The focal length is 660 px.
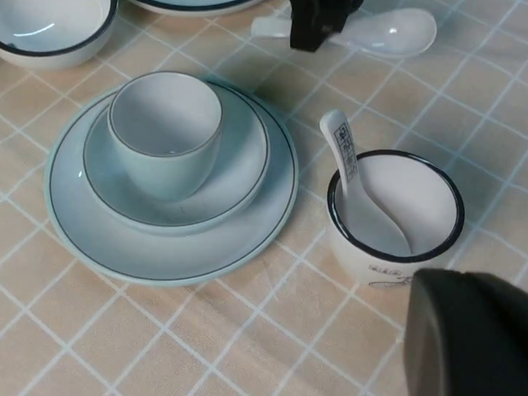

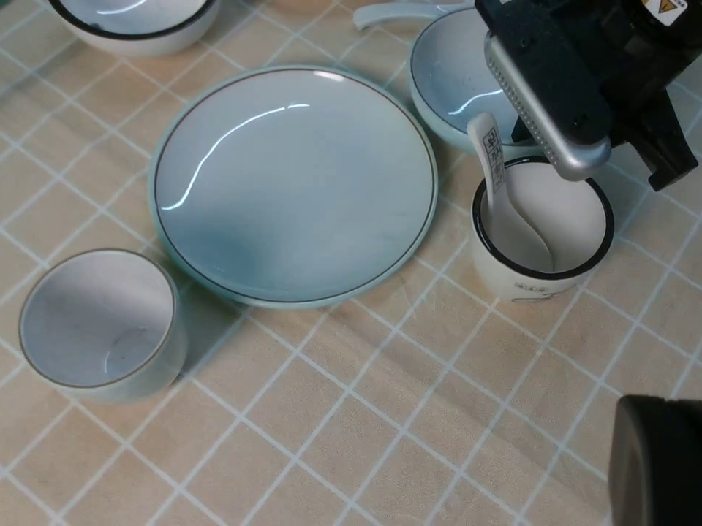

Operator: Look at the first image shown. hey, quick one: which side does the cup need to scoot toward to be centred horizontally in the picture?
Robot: right
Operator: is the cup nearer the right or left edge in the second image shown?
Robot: left
